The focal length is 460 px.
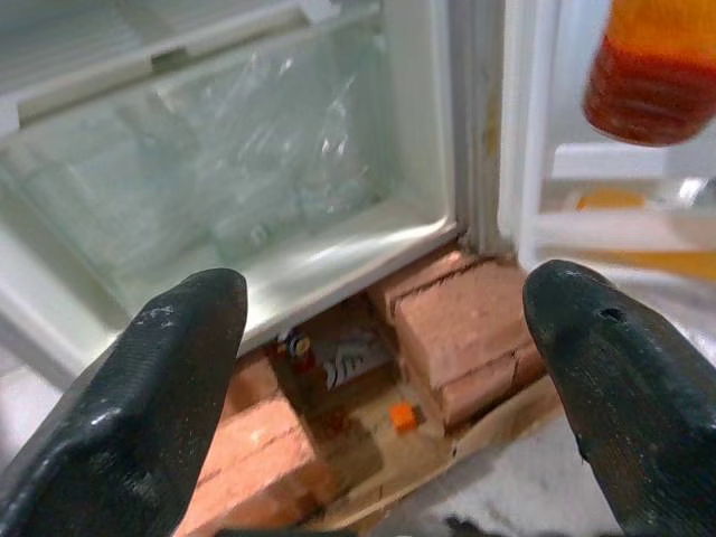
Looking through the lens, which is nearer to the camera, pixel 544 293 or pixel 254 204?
pixel 544 293

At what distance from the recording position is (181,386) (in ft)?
0.222

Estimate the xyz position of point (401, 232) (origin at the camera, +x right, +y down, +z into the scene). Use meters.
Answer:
(0.047, -0.042, 0.536)

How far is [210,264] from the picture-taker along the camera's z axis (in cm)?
50.8

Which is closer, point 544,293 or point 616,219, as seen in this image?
point 544,293

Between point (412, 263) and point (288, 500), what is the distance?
301mm

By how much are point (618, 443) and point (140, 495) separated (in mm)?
70

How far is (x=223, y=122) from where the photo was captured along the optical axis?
430 mm

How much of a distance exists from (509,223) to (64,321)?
1.345 ft

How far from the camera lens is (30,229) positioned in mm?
392

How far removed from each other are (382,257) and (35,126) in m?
0.334

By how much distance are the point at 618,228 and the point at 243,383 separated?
39.6 centimetres

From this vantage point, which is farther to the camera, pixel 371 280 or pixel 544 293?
pixel 371 280

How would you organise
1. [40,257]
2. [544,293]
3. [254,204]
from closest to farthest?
1. [544,293]
2. [40,257]
3. [254,204]

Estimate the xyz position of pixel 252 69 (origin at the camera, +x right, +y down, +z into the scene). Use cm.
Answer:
(-9.8, -17.9, 41.3)

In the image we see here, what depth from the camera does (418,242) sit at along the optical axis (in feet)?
1.726

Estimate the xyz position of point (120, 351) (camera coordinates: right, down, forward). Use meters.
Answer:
(-0.034, 0.012, 0.064)

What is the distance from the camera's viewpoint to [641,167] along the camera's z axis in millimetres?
317

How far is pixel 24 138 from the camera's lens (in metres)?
0.352

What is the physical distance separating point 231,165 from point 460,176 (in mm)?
237

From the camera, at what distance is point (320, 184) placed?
20.75 inches

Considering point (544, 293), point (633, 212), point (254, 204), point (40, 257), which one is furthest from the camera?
point (254, 204)

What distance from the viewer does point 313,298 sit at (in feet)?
1.611
